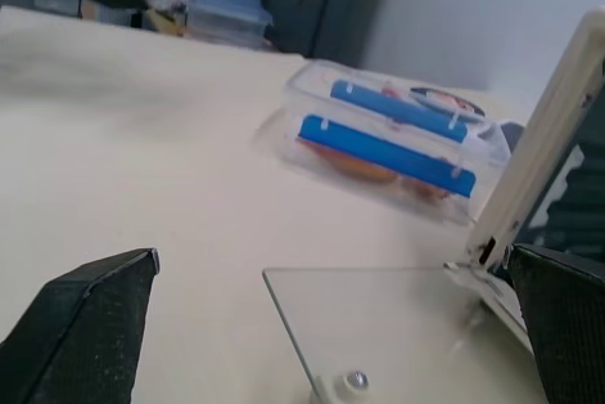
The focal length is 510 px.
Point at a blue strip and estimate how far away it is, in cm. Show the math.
Position in the image: (406, 161)
Endpoints: (302, 123), (472, 185)
Span in the image = sqrt((472 - 302)**2 + (185 - 123)**2) = 181 px
Physical span ~ 14.8 cm
Distance from the camera = focal length * physical span / span in the image = 510 * 14.8 / 181 = 41.7 cm
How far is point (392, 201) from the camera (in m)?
0.437
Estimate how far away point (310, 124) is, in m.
0.405
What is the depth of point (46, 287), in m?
0.073
